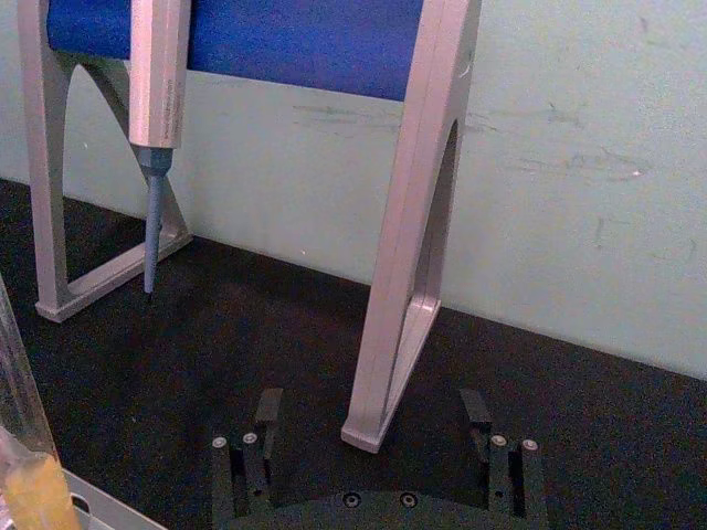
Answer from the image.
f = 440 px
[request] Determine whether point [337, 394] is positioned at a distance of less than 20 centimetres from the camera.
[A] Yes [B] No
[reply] B
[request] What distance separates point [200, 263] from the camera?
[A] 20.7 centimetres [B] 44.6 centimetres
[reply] B
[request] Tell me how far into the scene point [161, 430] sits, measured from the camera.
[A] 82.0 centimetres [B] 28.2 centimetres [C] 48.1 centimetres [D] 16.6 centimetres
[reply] B
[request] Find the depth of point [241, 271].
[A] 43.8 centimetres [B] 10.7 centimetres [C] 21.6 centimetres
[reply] A
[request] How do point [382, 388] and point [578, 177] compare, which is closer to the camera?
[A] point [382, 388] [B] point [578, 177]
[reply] A
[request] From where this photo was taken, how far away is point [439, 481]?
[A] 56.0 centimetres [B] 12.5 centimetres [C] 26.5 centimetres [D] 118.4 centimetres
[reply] C
